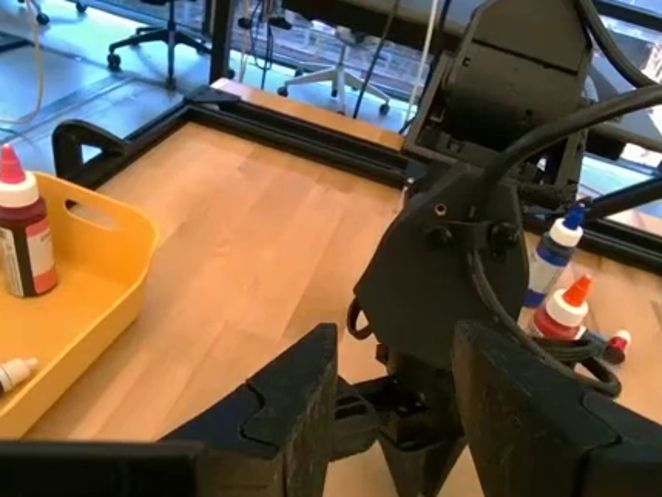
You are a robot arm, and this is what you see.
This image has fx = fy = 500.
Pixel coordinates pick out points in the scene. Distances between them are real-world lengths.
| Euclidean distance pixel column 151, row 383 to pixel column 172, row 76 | 289.1 centimeters. |
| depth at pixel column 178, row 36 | 308.2 centimeters. |
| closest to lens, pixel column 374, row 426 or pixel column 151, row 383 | Pixel column 374, row 426. |
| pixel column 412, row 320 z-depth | 20.0 centimeters. |
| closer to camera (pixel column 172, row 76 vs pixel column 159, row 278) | Pixel column 159, row 278. |
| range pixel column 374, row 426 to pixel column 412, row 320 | 7.8 centimeters. |
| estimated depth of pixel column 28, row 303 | 38.3 centimeters. |
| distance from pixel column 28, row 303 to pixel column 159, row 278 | 9.9 centimeters. |
